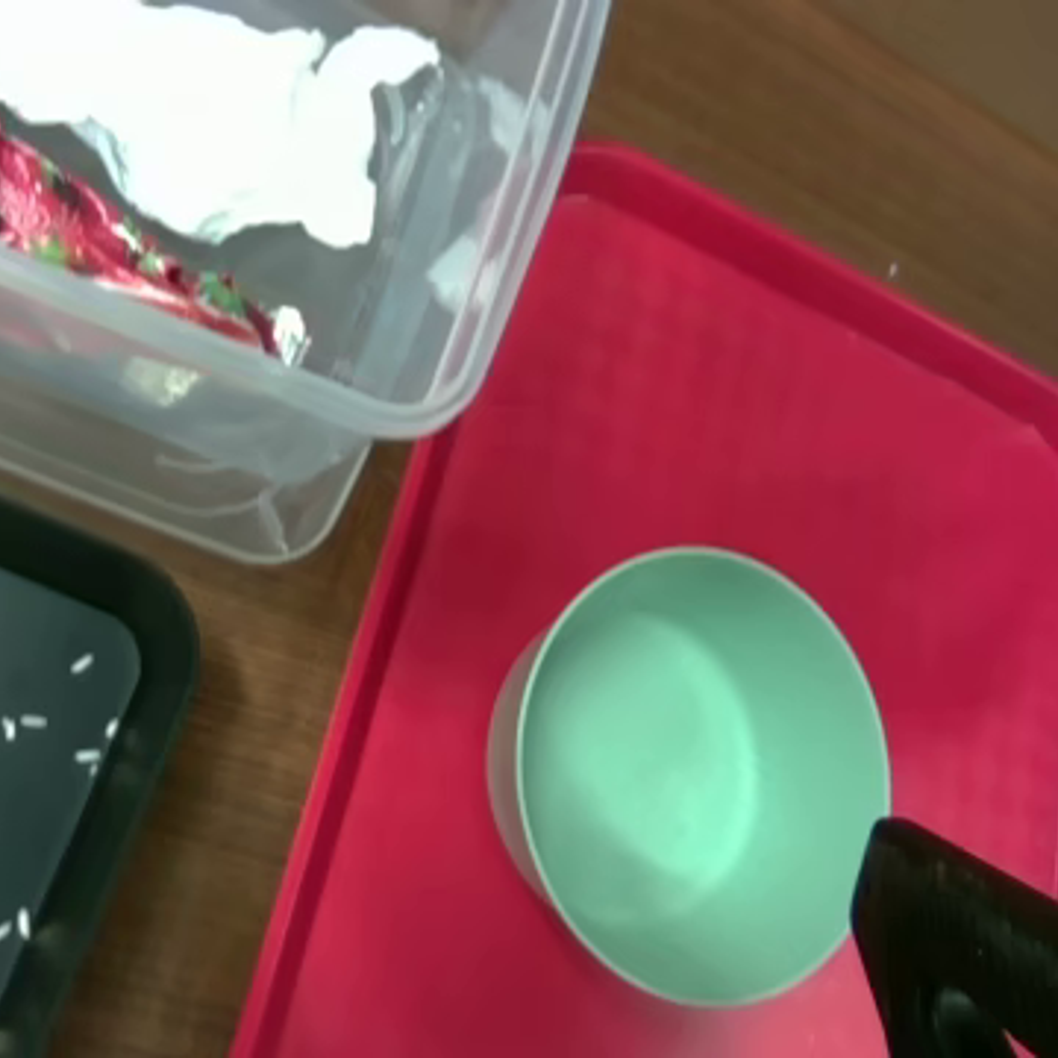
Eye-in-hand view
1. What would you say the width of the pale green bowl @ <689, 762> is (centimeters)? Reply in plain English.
The real-world width of the pale green bowl @ <689, 762> is close to 11.6 cm.
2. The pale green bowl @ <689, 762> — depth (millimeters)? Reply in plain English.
In camera coordinates, the pale green bowl @ <689, 762> has a depth of 305 mm.
